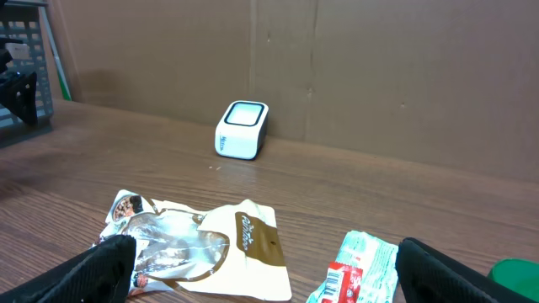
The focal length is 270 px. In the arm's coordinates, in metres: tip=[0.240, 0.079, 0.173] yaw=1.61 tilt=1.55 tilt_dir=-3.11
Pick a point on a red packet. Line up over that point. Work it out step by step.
Red packet: pixel (343, 280)
Going straight down, the gripper lands: below the picture
Gap right in the picture ≈ 0.082 m
Gap up in the picture ≈ 0.119 m
Picture right, in the arm's axes = (cos(yaw), sin(yaw)) = (cos(1.61), sin(1.61)) = (-0.039, 0.999)
Picture up, in the arm's axes = (-sin(yaw), cos(yaw)) = (-0.999, -0.039)
Move = gap right × picture right + gap up × picture up = 0.082 × (-0.039, 0.999) + 0.119 × (-0.999, -0.039) = (-0.122, 0.077) m
Target = tip + move = (0.240, 0.079) + (-0.122, 0.077) = (0.118, 0.156) m
Distance to move = √((-0.122)² + 0.077²) = 0.144 m
Lined up to begin with (within 0.02 m)? 0.144 ≥ 0.02, so no
